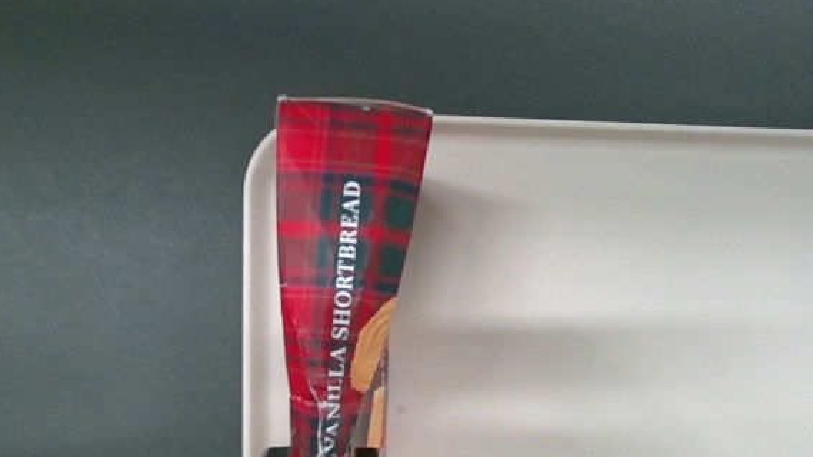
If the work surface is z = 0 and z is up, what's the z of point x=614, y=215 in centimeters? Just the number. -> 0.0
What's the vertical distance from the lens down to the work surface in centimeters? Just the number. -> 24.2
